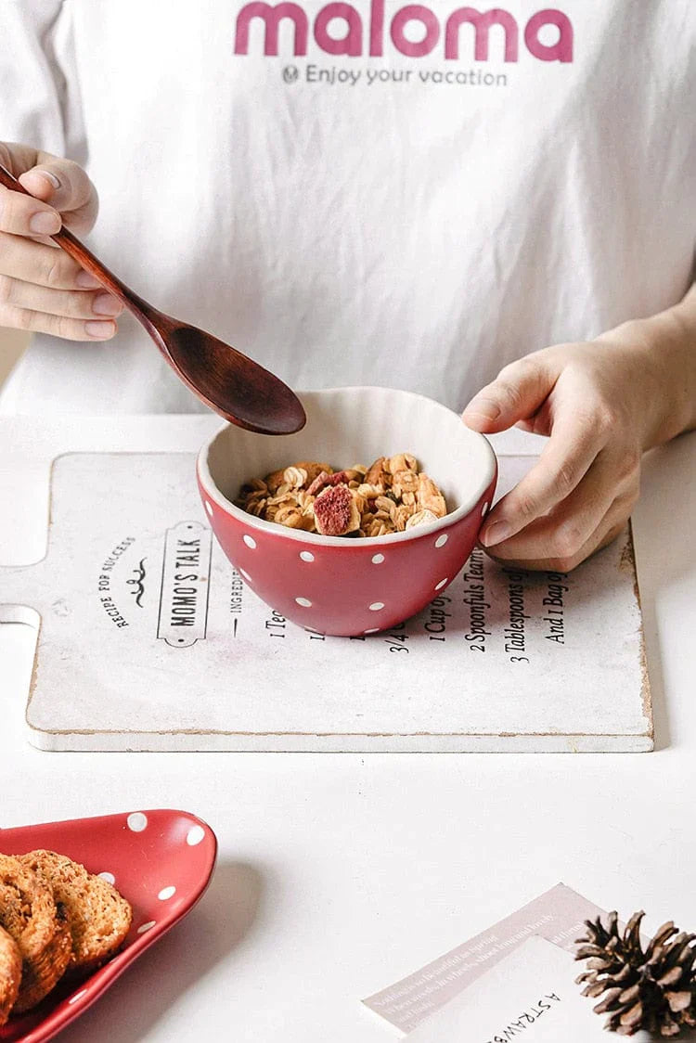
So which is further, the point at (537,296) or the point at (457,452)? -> The point at (537,296)
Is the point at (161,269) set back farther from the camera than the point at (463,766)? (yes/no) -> Yes
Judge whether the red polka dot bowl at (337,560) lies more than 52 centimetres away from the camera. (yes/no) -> Yes
